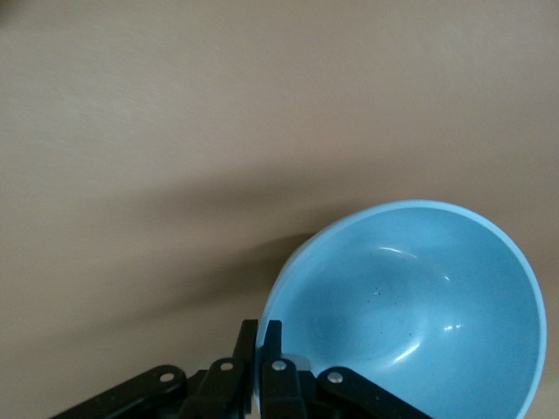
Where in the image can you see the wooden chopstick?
Not found.
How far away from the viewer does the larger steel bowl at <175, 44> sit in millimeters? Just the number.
No larger steel bowl visible.
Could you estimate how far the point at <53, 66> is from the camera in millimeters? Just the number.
217
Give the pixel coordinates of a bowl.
<410, 315>
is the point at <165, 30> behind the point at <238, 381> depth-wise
Yes.
